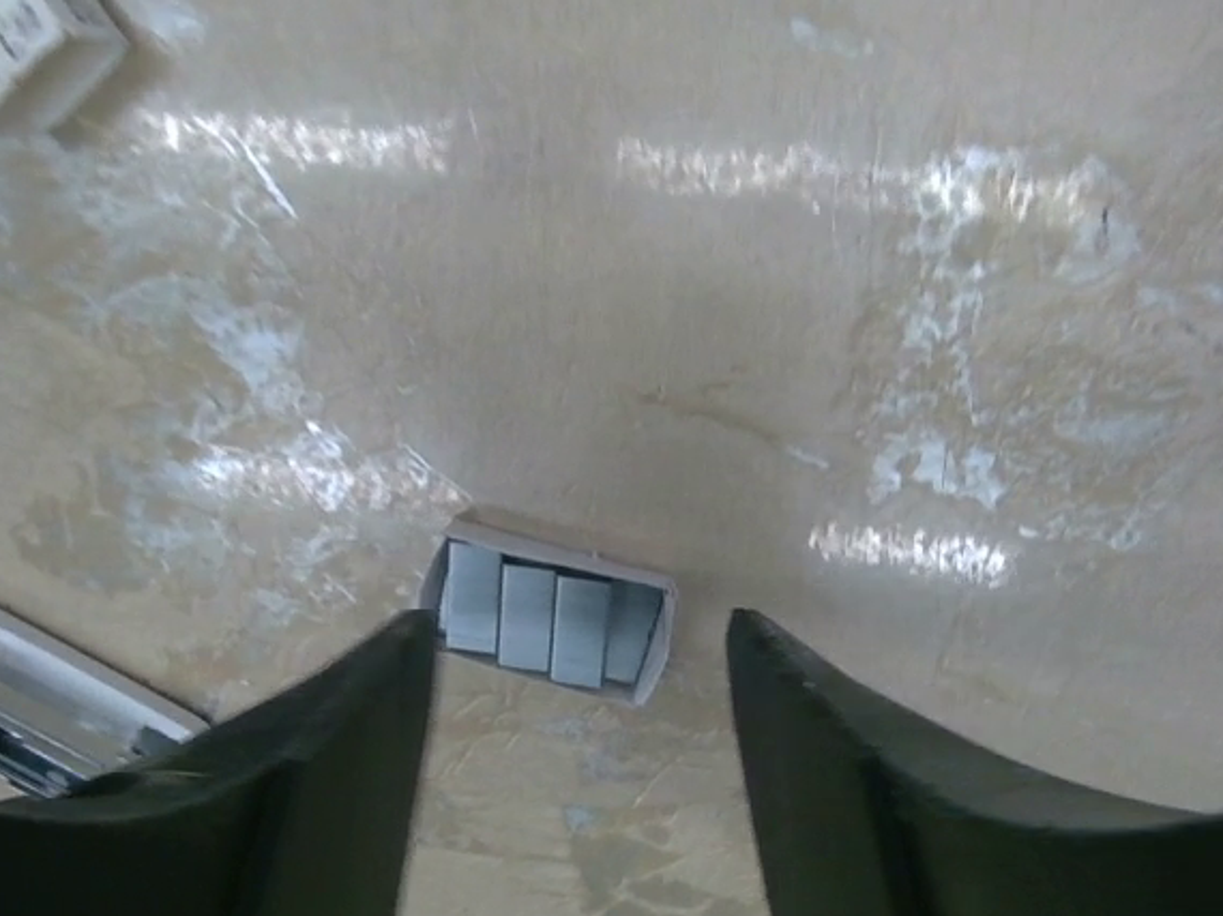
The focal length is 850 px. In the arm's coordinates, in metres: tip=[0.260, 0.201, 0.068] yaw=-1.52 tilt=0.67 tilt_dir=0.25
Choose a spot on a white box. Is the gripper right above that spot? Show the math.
White box: at (20, 63)
Going straight down, the gripper lands at: (612, 564)
Offset right in the image ≈ -0.121 m
Offset up in the image ≈ 0.105 m
Image right, in the arm's axes = (cos(yaw), sin(yaw)) = (cos(-1.52), sin(-1.52)) = (0.051, -0.999)
Image up, in the arm's axes = (-sin(yaw), cos(yaw)) = (0.999, 0.051)
Move = offset right * image right + offset up * image up = -0.121 * (0.051, -0.999) + 0.105 * (0.999, 0.051) = (0.099, 0.126) m
Goal = tip + move = (0.260, 0.201) + (0.099, 0.126) = (0.359, 0.327) m
Length of the move = sqrt(0.099^2 + 0.126^2) = 0.160 m
Lined up (within 0.02 m)? 0.160 >= 0.02, so no
